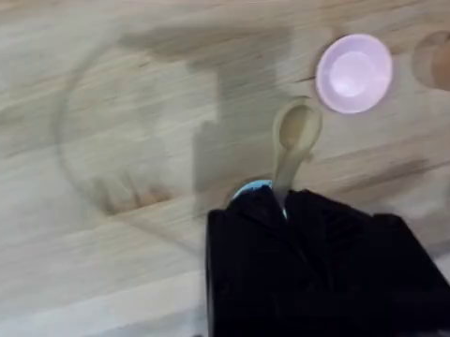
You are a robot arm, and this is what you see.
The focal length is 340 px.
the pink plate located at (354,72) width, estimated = 81 mm
